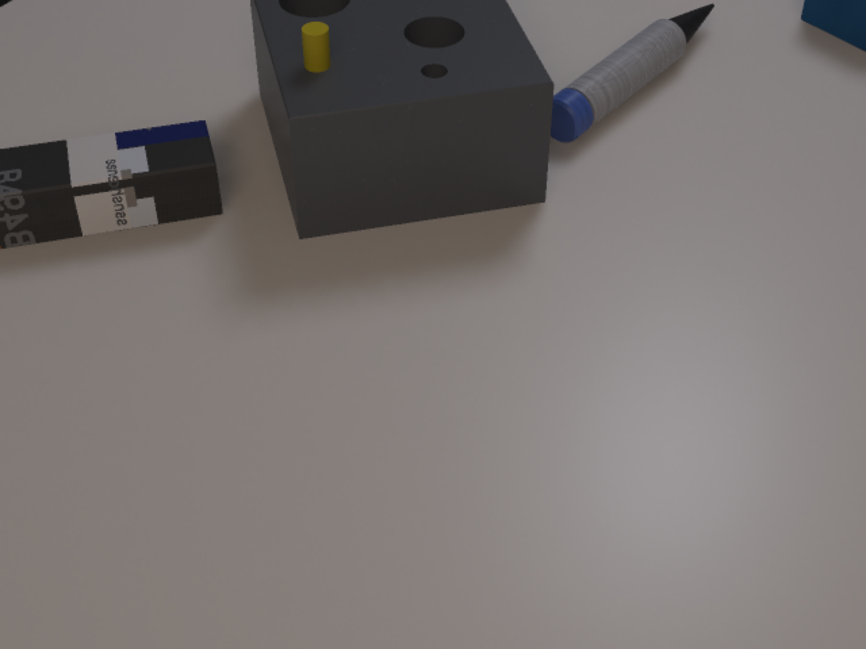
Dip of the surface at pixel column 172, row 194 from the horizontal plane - 90°
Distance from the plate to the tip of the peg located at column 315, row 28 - 0.5 in
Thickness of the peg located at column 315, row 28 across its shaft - 0.3 in
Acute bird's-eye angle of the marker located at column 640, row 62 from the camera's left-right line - 51°
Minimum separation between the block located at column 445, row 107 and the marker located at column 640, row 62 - 0.4 in
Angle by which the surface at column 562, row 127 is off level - 90°
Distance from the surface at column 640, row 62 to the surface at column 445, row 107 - 3.9 in
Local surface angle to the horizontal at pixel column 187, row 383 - 0°
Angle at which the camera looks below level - 43°
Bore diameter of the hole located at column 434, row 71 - 0.3 in
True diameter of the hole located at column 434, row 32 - 0.7 in
